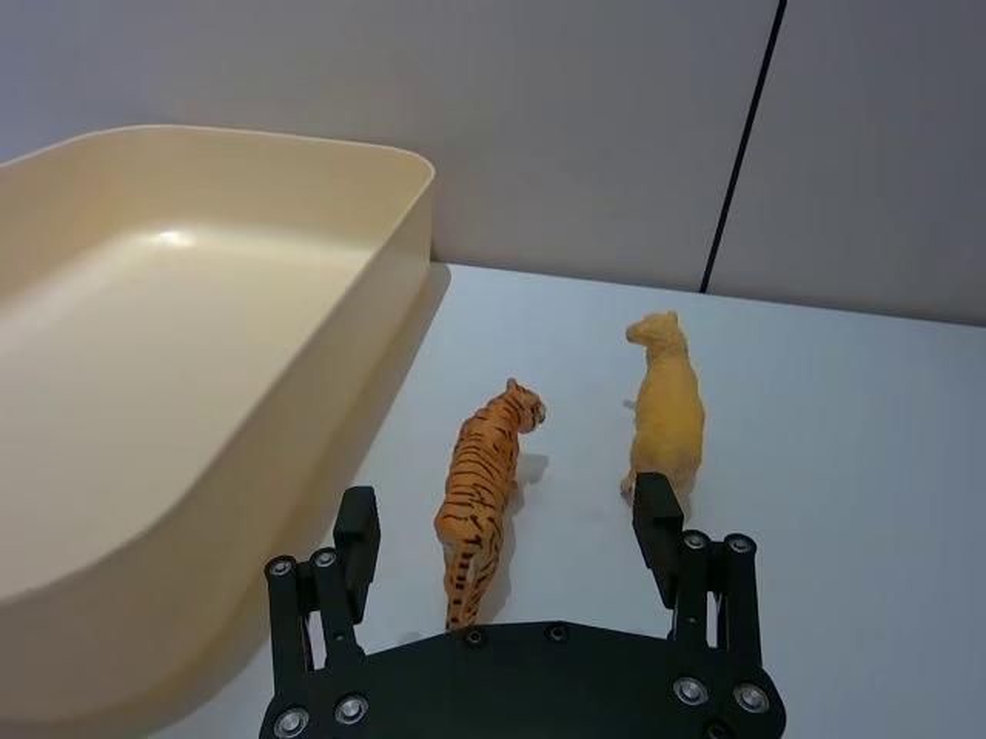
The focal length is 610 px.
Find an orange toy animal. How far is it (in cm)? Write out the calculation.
Pixel: (481, 484)
Edge pixels: (446, 493), (503, 512)
Apparent size = sqrt((503 - 446)^2 + (512 - 493)^2) = 60 px
Actual size: about 2.2 cm
Distance from the camera = focal length * actual size / apparent size = 610 * 2.2 / 60 = 22.4 cm
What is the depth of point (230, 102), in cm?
40.4
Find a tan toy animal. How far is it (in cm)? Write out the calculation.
Pixel: (666, 447)
Edge pixels: (637, 410), (703, 412)
Apparent size = sqrt((703 - 637)^2 + (412 - 410)^2) = 66 px
Actual size: about 2.8 cm
Distance from the camera = focal length * actual size / apparent size = 610 * 2.8 / 66 = 25.9 cm
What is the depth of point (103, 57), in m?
0.396
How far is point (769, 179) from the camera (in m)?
0.387
